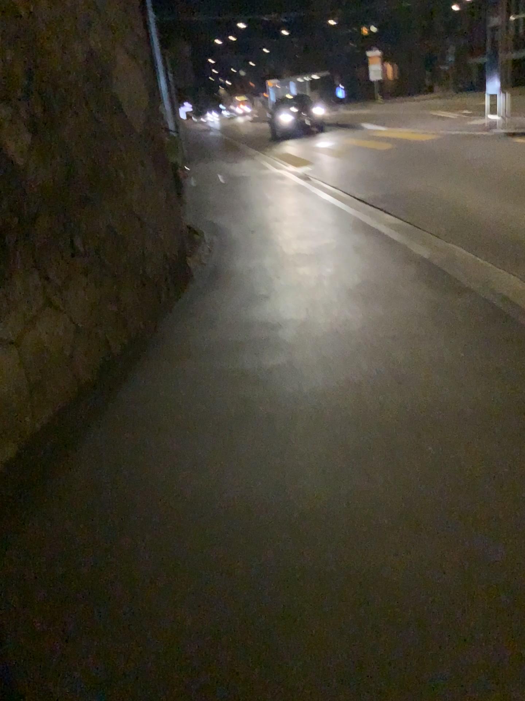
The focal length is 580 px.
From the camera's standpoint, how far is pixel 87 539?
2125 millimetres

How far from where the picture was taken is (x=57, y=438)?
2852 mm

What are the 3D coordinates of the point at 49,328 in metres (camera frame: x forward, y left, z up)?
(3.07, 1.12, 0.07)

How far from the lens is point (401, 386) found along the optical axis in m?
2.96

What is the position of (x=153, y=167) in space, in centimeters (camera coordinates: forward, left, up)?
(457, 85, 138)

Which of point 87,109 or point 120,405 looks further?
point 87,109

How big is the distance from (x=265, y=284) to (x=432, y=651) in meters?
3.52

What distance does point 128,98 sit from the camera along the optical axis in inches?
164

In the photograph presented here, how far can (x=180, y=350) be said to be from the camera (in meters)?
3.72

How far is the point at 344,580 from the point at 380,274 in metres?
3.29

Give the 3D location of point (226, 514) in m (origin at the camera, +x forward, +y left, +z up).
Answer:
(2.17, 0.13, -0.64)

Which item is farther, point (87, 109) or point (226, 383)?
point (87, 109)

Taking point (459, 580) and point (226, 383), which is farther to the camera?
point (226, 383)

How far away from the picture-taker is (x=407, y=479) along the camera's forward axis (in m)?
2.25

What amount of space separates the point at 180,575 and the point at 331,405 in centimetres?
121

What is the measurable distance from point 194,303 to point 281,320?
2.95 ft

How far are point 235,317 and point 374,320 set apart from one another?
998 mm

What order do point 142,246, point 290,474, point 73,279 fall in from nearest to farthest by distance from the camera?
point 290,474 < point 73,279 < point 142,246

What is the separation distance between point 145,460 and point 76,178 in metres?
1.79

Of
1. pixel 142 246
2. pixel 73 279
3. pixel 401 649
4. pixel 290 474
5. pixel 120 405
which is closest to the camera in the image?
pixel 401 649

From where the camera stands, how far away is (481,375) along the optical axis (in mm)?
2979

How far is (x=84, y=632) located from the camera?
1741 mm

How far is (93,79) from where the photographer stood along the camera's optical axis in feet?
12.0
